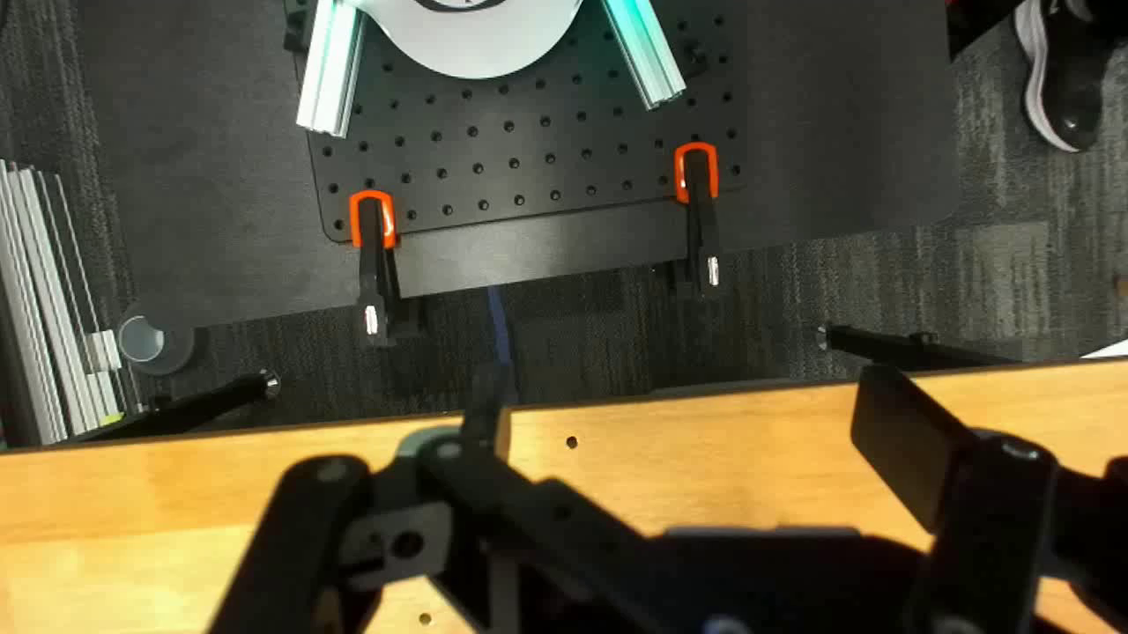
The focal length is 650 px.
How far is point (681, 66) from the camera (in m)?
0.441
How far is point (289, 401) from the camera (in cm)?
125.3
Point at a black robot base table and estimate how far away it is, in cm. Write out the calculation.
Location: (529, 256)
Edges: (110, 163), (953, 163)
Apparent size = 953 - 110 = 843 px
True size ≈ 59.0 cm
Distance = focal length · true size / apparent size = 650 · 59.0 / 843 = 45.5 cm
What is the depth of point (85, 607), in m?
0.498
